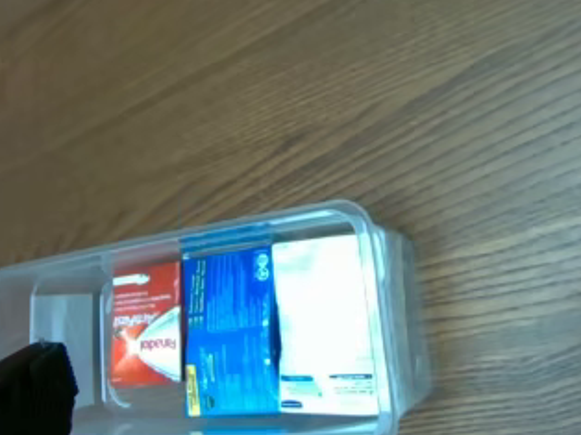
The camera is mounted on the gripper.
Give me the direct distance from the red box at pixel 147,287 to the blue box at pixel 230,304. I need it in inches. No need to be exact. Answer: 3
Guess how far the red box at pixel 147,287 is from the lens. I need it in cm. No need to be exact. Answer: 46
